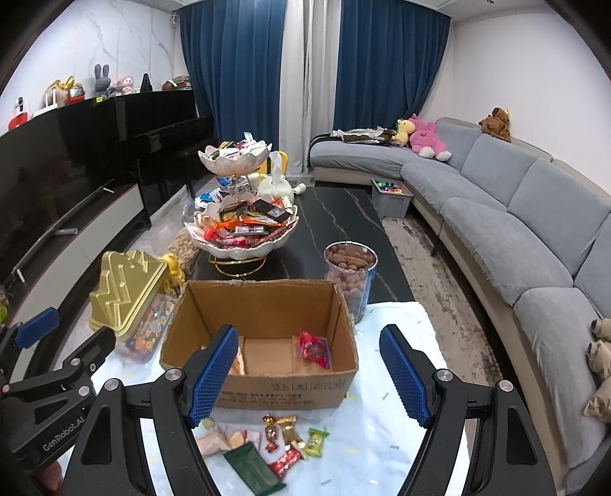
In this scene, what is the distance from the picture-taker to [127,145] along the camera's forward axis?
1151 millimetres

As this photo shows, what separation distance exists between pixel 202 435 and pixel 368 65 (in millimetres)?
2843

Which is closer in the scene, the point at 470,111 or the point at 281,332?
the point at 281,332

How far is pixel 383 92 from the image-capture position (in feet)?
6.39

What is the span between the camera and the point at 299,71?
1.80 meters

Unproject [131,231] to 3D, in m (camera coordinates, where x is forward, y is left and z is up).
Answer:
(1.335, 1.283, 0.225)

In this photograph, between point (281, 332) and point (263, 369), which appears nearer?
point (263, 369)

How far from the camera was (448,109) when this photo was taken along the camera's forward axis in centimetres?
196.7

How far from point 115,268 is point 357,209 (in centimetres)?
80.3

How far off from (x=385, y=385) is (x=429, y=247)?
1286mm

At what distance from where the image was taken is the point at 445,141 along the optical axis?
5.978ft

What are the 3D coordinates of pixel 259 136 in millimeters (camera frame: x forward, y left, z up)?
(2219, 529, 1352)

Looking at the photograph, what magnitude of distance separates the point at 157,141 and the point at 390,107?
7.502ft

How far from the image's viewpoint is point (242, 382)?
9.02 inches

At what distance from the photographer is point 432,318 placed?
0.96 metres

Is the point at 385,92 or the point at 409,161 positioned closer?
the point at 409,161

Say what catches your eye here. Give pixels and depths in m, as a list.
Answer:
- red wrapper [314,349]: 0.369 m

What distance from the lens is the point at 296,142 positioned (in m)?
2.27
